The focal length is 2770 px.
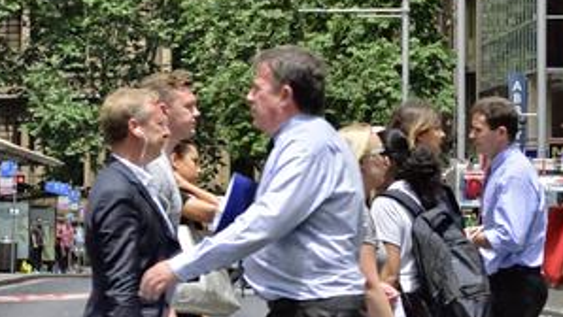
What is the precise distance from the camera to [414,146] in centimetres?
1209

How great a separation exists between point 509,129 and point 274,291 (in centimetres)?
384

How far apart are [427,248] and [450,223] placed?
235 mm

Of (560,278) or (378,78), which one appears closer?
(560,278)

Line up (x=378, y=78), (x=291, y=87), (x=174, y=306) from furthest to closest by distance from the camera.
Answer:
(x=378, y=78) → (x=174, y=306) → (x=291, y=87)

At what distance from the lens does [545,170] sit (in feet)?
151

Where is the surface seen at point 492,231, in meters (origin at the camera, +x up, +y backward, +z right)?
(-0.32, -12.39, 0.94)

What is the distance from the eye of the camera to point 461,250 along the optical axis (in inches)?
465

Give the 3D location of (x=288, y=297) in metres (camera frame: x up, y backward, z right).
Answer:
(-0.45, -9.04, 0.02)

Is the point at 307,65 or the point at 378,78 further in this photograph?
the point at 378,78

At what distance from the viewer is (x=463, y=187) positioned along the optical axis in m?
60.3

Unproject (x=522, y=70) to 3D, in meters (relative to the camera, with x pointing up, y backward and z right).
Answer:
(2.52, -79.95, 6.92)

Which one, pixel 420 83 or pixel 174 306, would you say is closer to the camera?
pixel 174 306

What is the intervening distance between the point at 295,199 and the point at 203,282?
2.58 metres

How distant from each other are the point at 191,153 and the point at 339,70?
2533 inches

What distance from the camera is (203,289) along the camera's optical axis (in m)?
11.4

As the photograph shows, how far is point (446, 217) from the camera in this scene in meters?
11.8

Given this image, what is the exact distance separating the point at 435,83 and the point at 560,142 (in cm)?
3002

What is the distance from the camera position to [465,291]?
11.7m

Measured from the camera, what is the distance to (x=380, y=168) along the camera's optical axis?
12.3 m

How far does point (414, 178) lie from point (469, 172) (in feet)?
156

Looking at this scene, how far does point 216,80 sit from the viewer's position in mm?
77683

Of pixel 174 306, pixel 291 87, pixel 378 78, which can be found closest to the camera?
pixel 291 87
